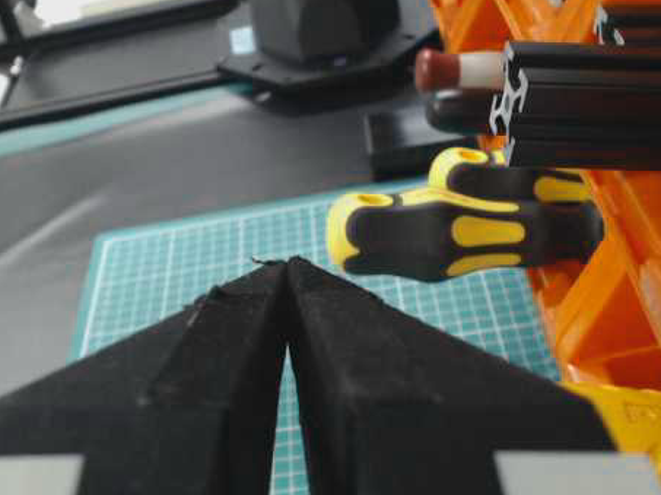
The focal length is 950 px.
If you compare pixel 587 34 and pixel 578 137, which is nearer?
pixel 578 137

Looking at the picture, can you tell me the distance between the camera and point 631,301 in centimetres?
27.5

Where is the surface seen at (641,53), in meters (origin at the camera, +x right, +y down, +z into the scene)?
(0.061, -0.038, 0.191)

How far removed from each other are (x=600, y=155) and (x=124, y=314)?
424mm

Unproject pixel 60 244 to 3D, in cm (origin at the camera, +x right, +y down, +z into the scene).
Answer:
(-18.5, -0.2, 64.0)

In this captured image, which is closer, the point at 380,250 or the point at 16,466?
the point at 16,466

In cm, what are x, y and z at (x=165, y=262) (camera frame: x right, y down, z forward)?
(-10.5, 0.9, 60.2)

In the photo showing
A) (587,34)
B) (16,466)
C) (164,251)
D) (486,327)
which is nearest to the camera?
(16,466)

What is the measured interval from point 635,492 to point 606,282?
0.709 ft

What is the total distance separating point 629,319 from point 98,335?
361mm

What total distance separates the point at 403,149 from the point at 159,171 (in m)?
0.186

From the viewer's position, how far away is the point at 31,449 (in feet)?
0.230

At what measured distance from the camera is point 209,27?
0.854 meters

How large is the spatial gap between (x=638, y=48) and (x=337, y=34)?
536mm

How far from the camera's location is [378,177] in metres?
0.626

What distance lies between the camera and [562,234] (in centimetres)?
31.2

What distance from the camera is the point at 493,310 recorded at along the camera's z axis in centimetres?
52.7

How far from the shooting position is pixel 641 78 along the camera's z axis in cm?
18.6

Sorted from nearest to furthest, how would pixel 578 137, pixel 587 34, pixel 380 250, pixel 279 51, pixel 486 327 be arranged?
pixel 578 137
pixel 587 34
pixel 380 250
pixel 486 327
pixel 279 51

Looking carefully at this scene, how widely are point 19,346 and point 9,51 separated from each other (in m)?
0.419

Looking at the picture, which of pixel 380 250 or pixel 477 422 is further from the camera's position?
pixel 380 250

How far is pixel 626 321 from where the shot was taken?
0.918ft

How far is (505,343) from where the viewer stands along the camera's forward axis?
50.6cm
